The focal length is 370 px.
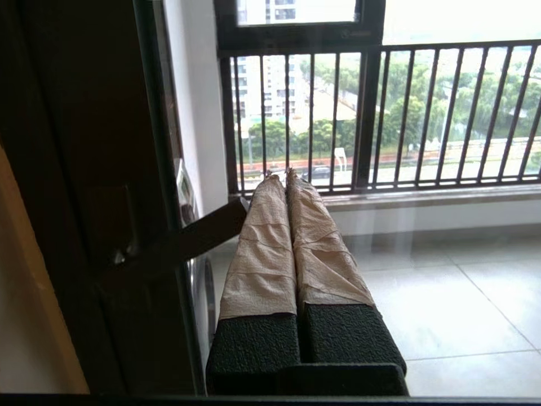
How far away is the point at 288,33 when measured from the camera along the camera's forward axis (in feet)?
5.422

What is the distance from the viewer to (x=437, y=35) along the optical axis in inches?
68.47

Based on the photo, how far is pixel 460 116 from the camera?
1954 mm

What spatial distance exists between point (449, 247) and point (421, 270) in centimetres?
28.3

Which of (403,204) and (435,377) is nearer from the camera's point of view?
(435,377)

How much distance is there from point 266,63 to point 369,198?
3.039ft

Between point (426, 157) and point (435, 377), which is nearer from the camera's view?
point (435, 377)

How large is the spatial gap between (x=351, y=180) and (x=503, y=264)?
89.2 cm

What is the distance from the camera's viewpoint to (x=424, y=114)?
6.311 ft

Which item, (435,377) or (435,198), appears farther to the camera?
(435,198)

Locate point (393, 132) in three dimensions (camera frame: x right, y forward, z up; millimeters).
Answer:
(641, 1955, 370)

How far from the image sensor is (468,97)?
190.4 centimetres

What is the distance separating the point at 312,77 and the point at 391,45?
15.21 inches

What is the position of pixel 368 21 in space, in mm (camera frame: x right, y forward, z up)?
(436, 1663, 810)

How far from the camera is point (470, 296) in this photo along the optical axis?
1.778 metres

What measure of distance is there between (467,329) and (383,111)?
1.079 meters

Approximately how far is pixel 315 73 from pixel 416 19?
50.0 cm

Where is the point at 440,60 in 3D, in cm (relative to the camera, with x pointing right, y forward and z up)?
(81.2, 179.5, 68.2)

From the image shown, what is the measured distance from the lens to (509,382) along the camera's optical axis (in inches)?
55.06

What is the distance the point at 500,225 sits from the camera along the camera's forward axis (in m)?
2.188

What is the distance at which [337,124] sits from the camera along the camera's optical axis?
1887 mm
